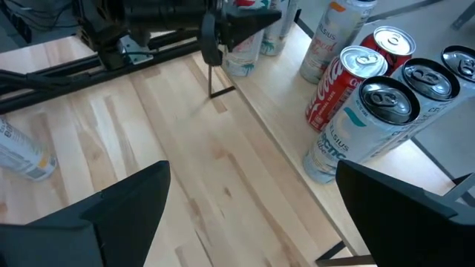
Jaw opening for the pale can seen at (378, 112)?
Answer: 5.2 cm
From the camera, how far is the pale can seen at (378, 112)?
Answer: 20.6 cm
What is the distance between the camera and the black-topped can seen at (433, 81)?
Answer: 22.6 cm
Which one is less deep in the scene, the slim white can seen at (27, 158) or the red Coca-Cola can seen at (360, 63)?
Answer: the red Coca-Cola can
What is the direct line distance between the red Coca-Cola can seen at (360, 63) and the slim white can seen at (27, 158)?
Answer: 50.6 cm
